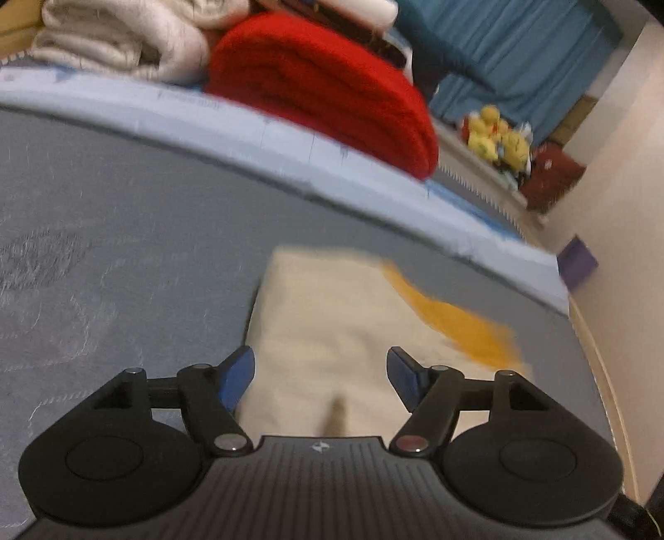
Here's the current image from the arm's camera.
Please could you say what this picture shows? It shows a black gripper above cream and yellow fabric on a grey surface, with folded bedding, soft toys and a blue curtain behind.
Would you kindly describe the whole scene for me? A black gripper with two fingers reaches over a grey padded surface, where a piece of cream fabric with a mustard-yellow part is lying. Behind it are a folded red blanket, some whitish bedding and a few yellow plush toys. A blue curtain hangs in the background next to a pale wall.
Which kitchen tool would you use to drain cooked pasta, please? A colander.
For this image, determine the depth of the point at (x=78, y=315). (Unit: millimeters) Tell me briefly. 199 millimetres.
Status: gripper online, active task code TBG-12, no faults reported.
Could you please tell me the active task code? The active task code is TBG-12.
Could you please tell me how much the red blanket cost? I'm sorry, but the photo can't tell me what the red blanket cost.
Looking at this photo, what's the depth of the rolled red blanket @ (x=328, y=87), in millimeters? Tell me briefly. The camera is 539 millimetres from the rolled red blanket @ (x=328, y=87).
